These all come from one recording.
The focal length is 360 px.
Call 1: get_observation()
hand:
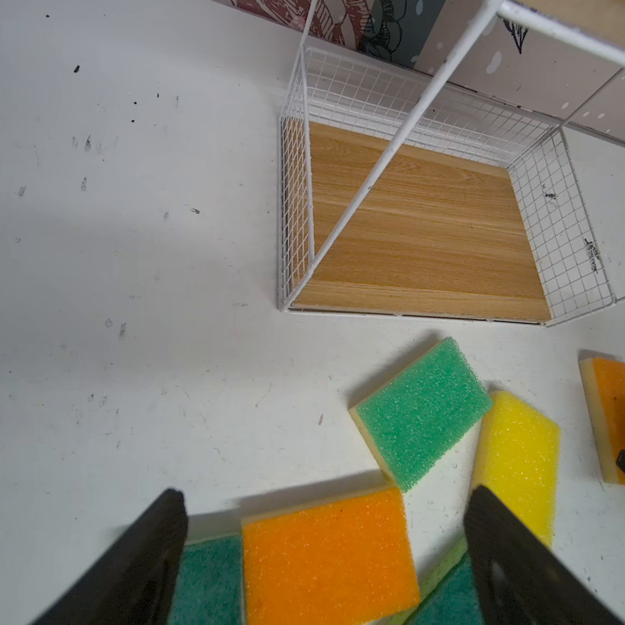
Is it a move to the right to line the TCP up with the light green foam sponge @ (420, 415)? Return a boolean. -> true
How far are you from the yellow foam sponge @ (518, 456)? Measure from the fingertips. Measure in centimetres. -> about 28.5 cm
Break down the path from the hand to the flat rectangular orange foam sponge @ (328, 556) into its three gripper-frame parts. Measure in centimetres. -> 0.5 cm right, 16.1 cm down, 7.9 cm forward
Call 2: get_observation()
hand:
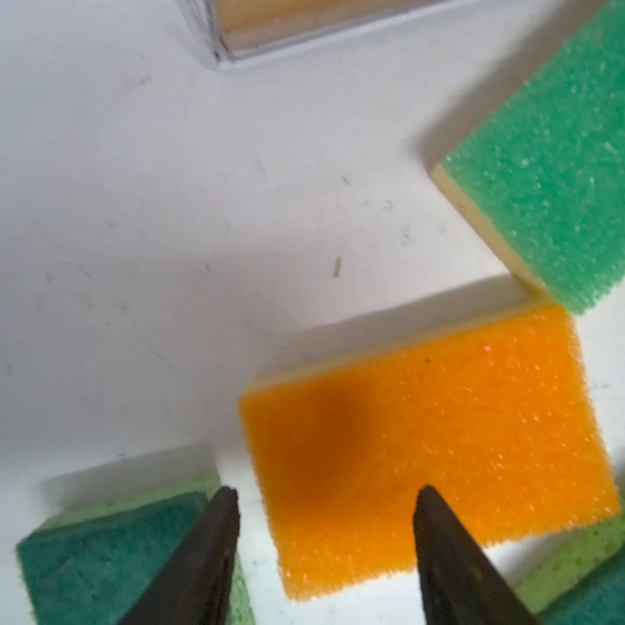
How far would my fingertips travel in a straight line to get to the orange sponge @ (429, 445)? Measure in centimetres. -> about 4.7 cm
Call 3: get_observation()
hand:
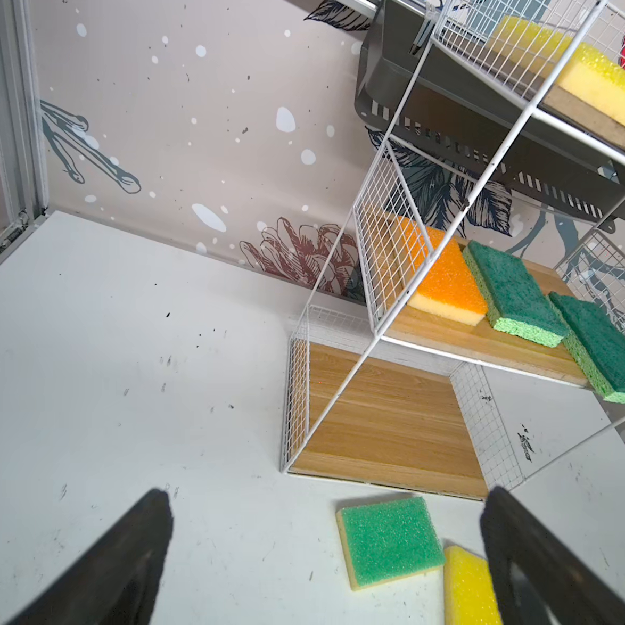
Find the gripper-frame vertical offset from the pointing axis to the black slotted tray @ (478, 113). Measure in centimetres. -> 8.0 cm up
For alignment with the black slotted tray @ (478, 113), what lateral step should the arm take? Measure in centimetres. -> 16.9 cm right
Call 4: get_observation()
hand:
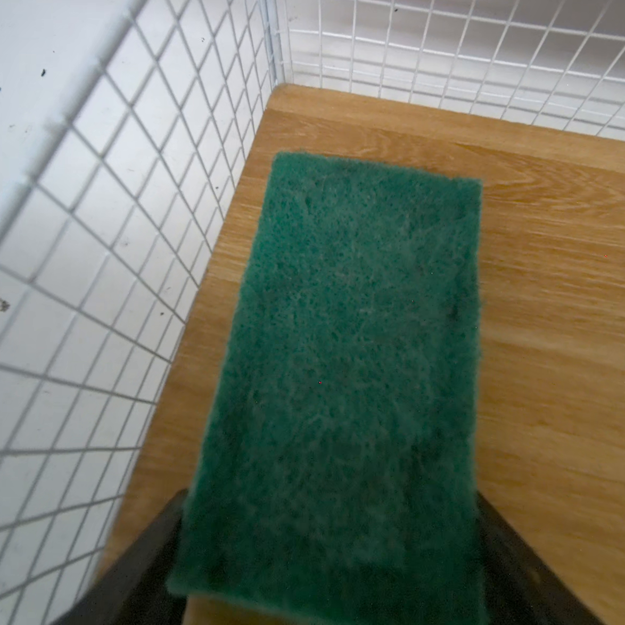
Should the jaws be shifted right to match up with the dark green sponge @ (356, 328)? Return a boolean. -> true
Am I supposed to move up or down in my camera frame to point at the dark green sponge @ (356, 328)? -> up
